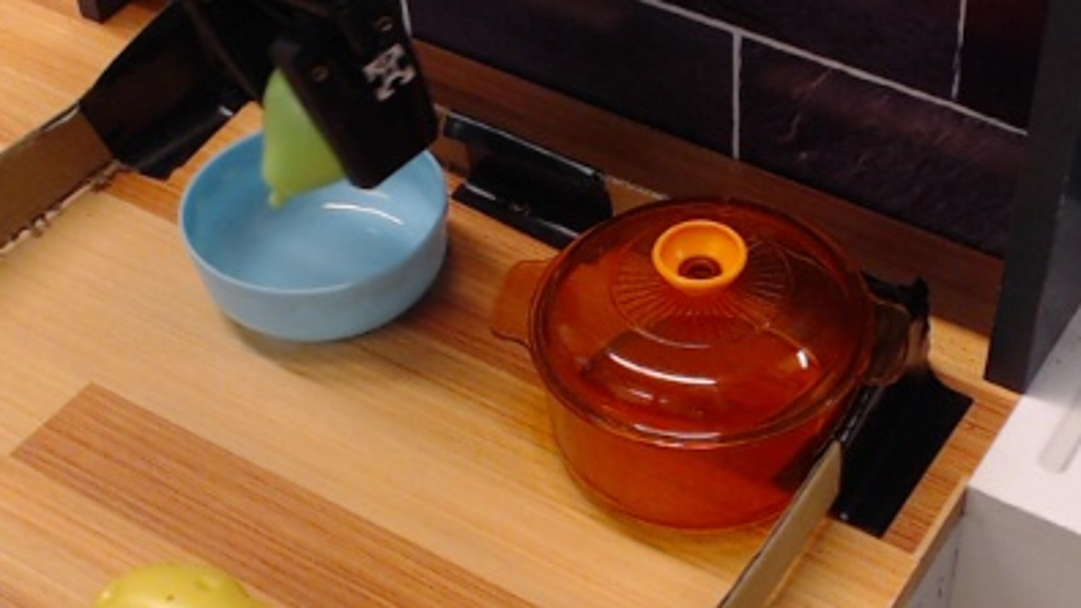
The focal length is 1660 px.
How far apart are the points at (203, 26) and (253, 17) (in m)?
0.015
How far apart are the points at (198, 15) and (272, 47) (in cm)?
2.4
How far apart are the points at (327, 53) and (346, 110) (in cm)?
1.6
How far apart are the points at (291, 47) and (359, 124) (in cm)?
3.0
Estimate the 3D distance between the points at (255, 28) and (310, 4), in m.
0.079
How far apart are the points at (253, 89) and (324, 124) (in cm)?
5.9
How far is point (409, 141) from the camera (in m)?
0.426
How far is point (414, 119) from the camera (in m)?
0.424
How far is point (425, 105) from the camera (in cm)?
41.6
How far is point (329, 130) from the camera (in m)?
0.400
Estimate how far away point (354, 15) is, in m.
0.369
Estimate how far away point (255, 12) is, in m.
0.418
